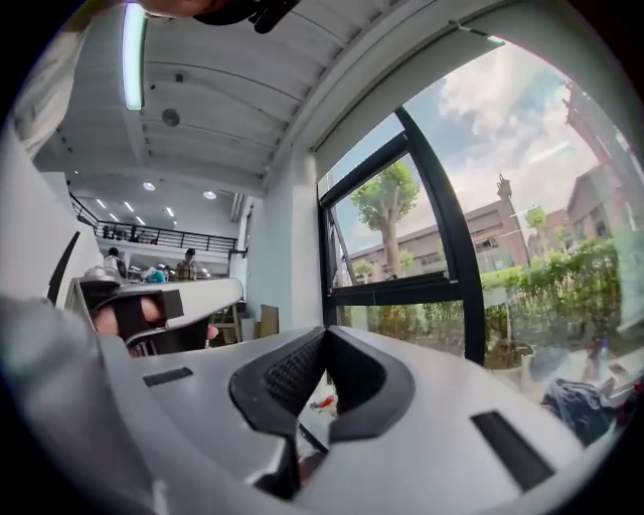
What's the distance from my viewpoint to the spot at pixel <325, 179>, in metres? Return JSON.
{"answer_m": 1.366}
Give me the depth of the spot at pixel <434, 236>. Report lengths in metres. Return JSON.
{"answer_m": 0.608}
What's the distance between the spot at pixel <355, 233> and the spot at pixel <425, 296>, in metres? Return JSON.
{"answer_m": 0.613}
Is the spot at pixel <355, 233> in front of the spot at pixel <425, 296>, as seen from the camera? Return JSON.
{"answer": false}
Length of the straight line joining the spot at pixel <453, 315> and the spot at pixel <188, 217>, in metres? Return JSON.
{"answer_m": 8.297}
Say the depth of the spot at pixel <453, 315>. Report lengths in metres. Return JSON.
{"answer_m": 0.533}
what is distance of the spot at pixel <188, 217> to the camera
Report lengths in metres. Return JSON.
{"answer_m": 5.169}
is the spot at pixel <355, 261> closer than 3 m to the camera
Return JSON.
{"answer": true}
